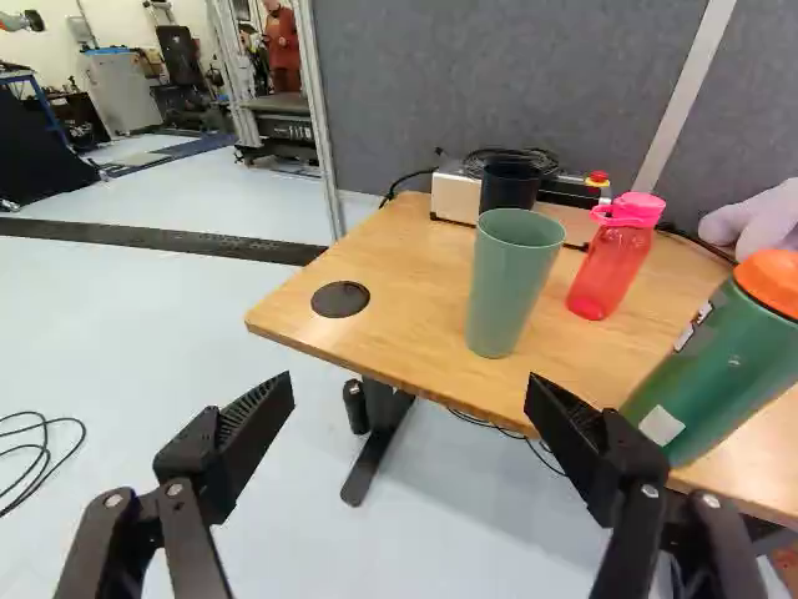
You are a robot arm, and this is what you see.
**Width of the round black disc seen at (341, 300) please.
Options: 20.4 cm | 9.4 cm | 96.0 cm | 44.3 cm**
9.4 cm

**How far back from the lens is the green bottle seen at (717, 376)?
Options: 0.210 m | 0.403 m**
0.210 m

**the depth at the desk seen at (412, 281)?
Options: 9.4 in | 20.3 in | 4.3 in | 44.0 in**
20.3 in

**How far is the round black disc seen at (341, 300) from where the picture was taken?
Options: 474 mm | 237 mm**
474 mm

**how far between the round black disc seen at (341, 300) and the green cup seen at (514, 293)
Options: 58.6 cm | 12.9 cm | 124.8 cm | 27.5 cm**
27.5 cm

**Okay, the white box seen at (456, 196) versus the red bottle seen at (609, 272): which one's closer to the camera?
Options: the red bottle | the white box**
the red bottle

